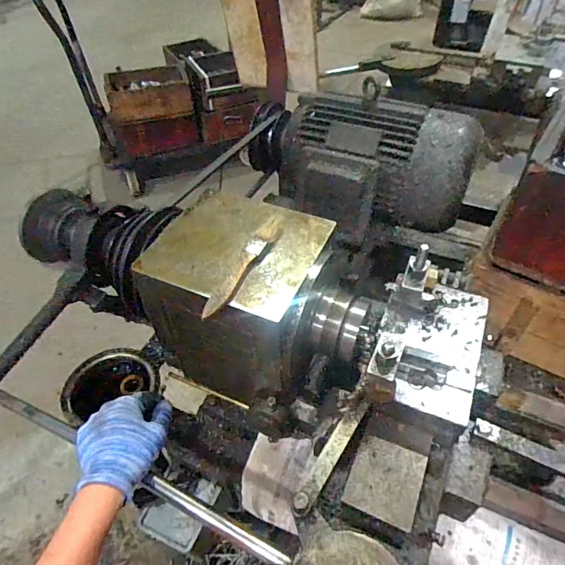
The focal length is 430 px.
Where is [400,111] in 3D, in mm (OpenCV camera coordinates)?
(187, -271, 678)

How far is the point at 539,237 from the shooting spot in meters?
0.54

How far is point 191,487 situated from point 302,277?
39.1cm

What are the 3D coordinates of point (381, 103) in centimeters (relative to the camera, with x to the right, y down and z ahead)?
(16.0, -29.0, 69.2)

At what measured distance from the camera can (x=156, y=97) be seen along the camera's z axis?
204.6 cm

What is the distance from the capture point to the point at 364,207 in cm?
64.1

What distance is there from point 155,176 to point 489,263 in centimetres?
191.1

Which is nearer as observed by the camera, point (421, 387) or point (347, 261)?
point (421, 387)

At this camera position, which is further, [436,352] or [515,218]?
[515,218]

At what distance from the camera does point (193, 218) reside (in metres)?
0.50

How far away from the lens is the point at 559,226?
20.42 inches

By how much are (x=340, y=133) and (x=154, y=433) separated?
1.669 feet

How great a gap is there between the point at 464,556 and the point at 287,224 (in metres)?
0.43

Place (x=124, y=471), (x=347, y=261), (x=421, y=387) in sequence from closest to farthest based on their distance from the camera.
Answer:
(x=124, y=471), (x=421, y=387), (x=347, y=261)

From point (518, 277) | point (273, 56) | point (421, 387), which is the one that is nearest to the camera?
point (421, 387)

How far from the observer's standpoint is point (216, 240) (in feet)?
1.54

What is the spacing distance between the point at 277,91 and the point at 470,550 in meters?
0.90

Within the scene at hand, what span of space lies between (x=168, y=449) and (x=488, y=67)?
1.18 meters

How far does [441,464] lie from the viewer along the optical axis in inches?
17.62

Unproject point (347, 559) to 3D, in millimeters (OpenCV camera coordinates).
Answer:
(57, 240, 370)

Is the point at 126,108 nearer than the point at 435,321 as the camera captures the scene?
No

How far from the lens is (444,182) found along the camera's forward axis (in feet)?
2.09

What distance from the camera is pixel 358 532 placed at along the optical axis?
15.60 inches
